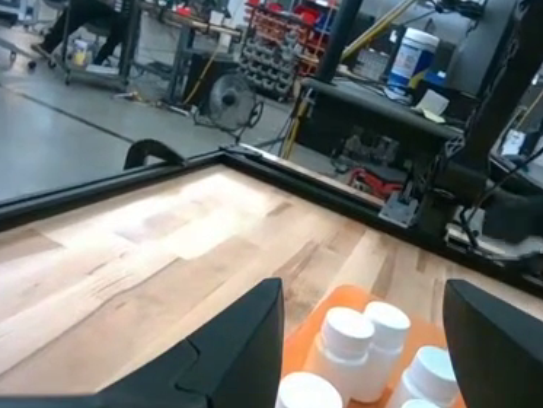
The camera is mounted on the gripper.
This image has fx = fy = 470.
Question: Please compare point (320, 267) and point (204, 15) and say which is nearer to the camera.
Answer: point (320, 267)

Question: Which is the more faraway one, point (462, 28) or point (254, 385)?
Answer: point (462, 28)

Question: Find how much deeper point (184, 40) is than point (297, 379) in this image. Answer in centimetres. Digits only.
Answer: 390.4

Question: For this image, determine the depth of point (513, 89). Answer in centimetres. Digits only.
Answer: 58.3

